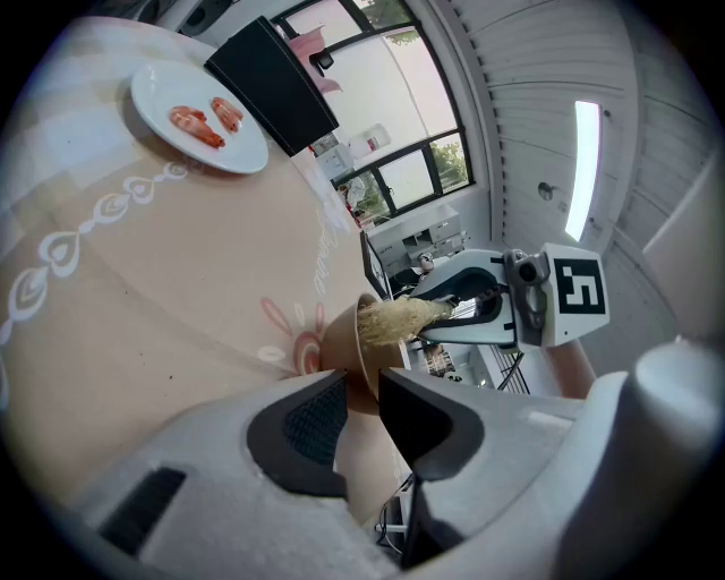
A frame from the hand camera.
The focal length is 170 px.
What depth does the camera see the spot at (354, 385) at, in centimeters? Close to 11.3 centimeters.
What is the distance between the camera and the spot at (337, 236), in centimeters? Depth: 30.8 centimeters.
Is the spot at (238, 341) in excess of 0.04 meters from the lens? yes
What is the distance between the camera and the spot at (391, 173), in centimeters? I'd say 241.7 centimeters.
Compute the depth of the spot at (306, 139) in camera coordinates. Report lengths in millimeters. The depth is 217 millimeters.
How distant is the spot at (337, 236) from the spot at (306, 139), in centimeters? They're about 17.3 centimeters apart.
